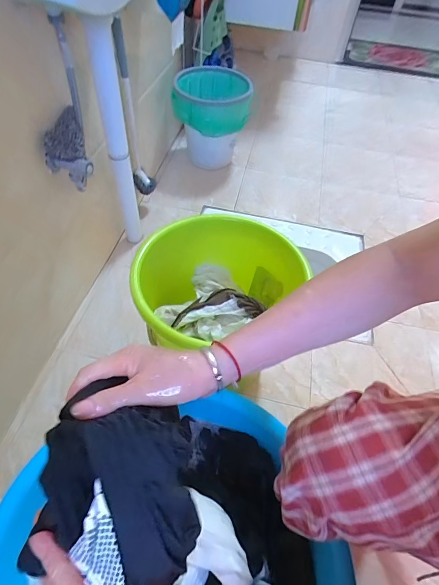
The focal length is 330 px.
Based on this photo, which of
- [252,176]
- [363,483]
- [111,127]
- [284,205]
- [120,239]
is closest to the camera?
[363,483]

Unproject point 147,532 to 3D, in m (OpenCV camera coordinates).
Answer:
(-0.051, 0.172, 0.237)

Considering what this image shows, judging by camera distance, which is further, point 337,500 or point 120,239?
point 120,239

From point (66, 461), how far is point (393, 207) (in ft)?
4.273

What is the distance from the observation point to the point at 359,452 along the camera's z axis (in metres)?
0.271

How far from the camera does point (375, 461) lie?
0.876ft

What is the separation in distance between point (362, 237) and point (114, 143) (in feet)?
2.719

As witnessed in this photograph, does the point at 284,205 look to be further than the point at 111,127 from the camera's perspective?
Yes

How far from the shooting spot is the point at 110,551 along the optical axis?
0.753ft

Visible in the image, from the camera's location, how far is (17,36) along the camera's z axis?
56.7 centimetres

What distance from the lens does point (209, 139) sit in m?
1.133

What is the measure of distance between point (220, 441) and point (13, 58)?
2.516 feet

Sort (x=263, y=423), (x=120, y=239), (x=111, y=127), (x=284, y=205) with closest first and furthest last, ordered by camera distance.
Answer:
(x=263, y=423), (x=111, y=127), (x=120, y=239), (x=284, y=205)

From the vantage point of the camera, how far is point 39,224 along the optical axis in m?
0.713

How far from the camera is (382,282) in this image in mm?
308

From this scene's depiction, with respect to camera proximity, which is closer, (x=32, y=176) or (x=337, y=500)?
(x=337, y=500)

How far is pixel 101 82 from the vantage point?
0.660m

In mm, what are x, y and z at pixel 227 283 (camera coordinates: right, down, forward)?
(18, -20, 746)

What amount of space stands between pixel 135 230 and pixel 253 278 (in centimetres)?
47.0

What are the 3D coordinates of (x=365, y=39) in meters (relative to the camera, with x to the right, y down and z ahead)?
(0.956, -1.659, 2.170)

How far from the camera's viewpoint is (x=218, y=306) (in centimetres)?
62.8

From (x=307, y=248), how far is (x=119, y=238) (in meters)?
0.604

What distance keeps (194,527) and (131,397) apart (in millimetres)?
124
